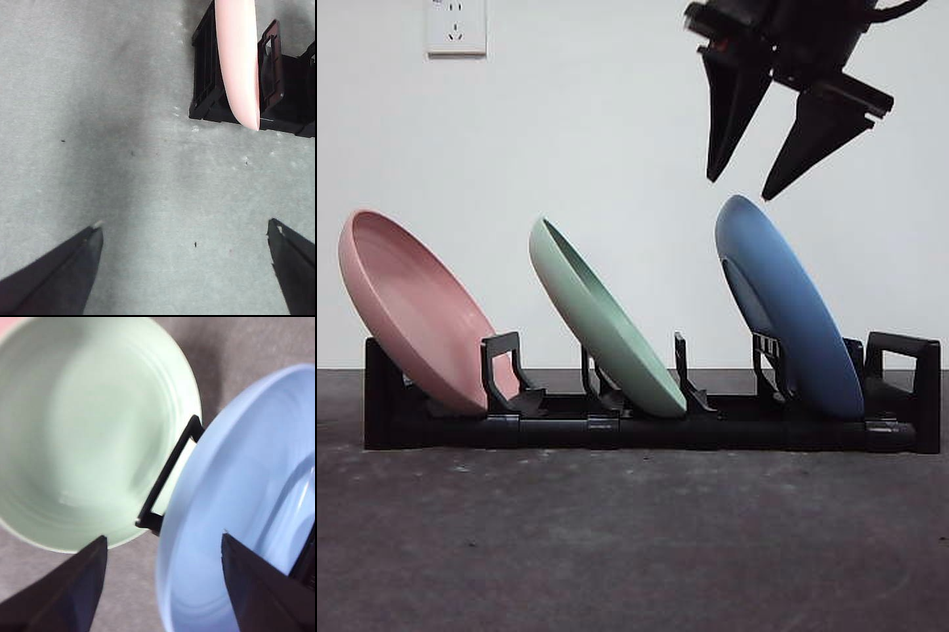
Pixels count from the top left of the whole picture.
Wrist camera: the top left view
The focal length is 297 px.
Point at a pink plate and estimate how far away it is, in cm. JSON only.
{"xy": [237, 61], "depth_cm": 25.5}
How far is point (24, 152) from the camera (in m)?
0.299
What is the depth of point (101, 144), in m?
0.326
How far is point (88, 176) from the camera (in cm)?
31.3
